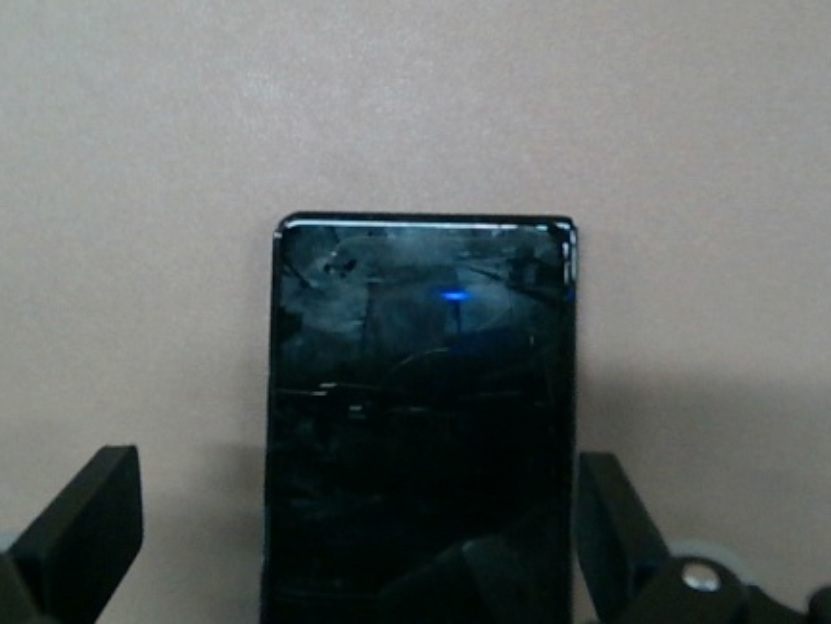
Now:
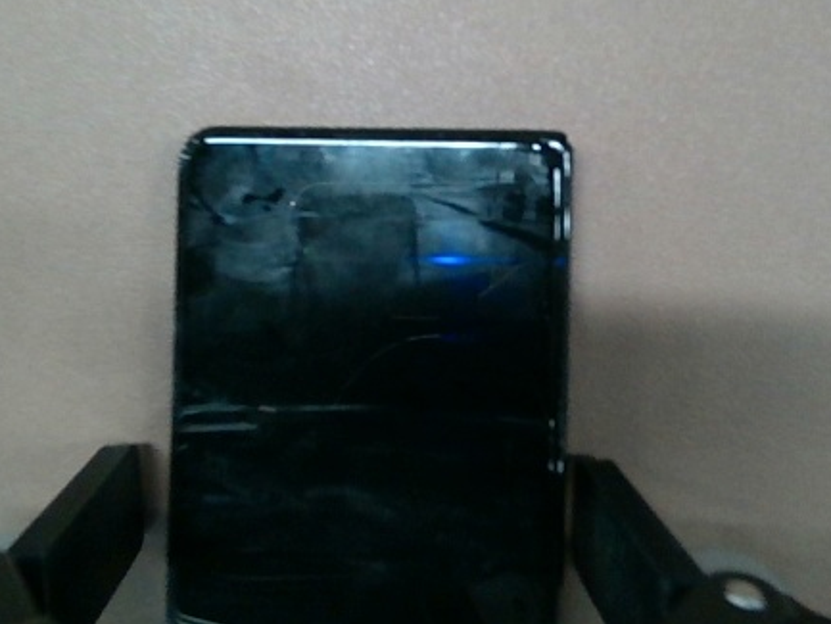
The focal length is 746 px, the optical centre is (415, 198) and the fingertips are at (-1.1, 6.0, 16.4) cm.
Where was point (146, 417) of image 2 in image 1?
[241, 438]
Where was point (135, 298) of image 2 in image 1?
[232, 344]
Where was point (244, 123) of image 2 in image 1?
[322, 208]
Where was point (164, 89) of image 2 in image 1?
[256, 180]
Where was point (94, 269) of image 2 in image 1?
[199, 321]
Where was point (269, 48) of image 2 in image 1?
[340, 149]
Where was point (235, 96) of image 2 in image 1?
[313, 186]
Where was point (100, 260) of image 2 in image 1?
[204, 314]
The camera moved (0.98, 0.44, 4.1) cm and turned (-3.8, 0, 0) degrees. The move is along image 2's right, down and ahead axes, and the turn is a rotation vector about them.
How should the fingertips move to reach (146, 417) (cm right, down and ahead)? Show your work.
Same point in image 1: (241, 438)
Lens distortion: small
With the camera's turn undone = (241, 438) rotated by (3.8, 0, 0) degrees = (244, 384)
Parallax in x = 244 - 146 = 98 px
Pixels from centre = 244 - 415 = -171 px
Depth = (focal length * move right - pixels from centre * move ahead) / parallax = (746 * 0.98 - (-171) * 4.1) / 98 = (731.08 - (-701.1)) / 98 = 1432.18 / 98 = 14.6 cm
Right of the camera = (x - centre x) * depth / focal length = (146 - 415) * 14.6 / 746 = -5.3 cm
Down from the camera = (y - centre y) * depth / focal length = (417 - 198) * 14.6 / 746 = 4.3 cm
From the fingertips = (right, down, depth) - fingertips = (-5.3, 4.3, 14.6) - (-1.1, 6.0, 16.4) = (-4.2, -1.7, -1.8) cm
Between the fingers? no
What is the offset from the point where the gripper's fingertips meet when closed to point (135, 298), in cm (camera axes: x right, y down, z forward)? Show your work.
Same point in image 1: (232, 344)
Lens distortion: small
With the camera's turn undone = (232, 344) rotated by (3.8, 0, 0) degrees = (234, 293)
Parallax in x = 234 - 135 = 99 px
Pixels from centre = 234 - 415 = -181 px
Depth = (focal length * move right - pixels from centre * move ahead) / parallax = (746 * 0.98 - (-181) * 4.1) / 99 = (731.08 - (-742.1)) / 99 = 1473.18 / 99 = 14.9 cm
Right of the camera = (x - centre x) * depth / focal length = (135 - 415) * 14.9 / 746 = -5.6 cm
Down from the camera = (y - centre y) * depth / focal length = (298 - 198) * 14.9 / 746 = 2.0 cm
From the fingertips = (right, down, depth) - fingertips = (-5.6, 2.0, 14.9) - (-1.1, 6.0, 16.4) = (-4.5, -4.0, -1.5) cm
Between the fingers? no
